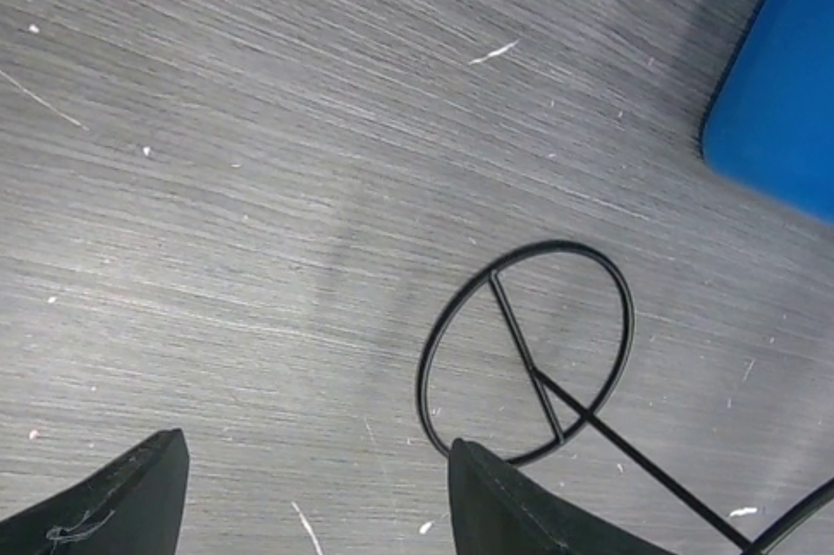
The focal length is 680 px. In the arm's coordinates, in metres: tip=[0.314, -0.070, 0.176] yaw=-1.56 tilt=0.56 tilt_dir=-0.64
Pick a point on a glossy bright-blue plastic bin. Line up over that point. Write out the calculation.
Glossy bright-blue plastic bin: at (790, 128)
Where the gripper would land: (182, 251)
Gap right in the image ≈ 0.267 m
Gap up in the image ≈ 0.053 m
Image right, in the arm's axes = (cos(yaw), sin(yaw)) = (cos(-1.56), sin(-1.56)) = (0.011, -1.000)
Image up, in the arm's axes = (-sin(yaw), cos(yaw)) = (1.000, 0.011)
Move = gap right × image right + gap up × image up = 0.267 × (0.011, -1.000) + 0.053 × (1.000, 0.011) = (0.056, -0.266) m
New position = tip + move = (0.314, -0.070) + (0.056, -0.266) = (0.370, -0.336) m
Length of the move = √(0.056² + (-0.266)²) = 0.272 m
Lined up to begin with (within 0.02 m)? 0.272 ≥ 0.02, so no
